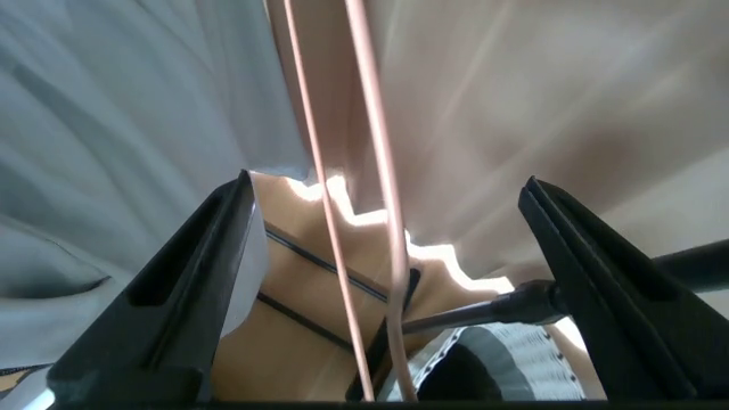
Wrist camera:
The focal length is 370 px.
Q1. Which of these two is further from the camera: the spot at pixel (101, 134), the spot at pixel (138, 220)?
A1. spot at pixel (138, 220)

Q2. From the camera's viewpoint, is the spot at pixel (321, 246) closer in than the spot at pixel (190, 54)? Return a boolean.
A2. false

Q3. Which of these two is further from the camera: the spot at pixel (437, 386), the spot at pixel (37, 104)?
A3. spot at pixel (437, 386)

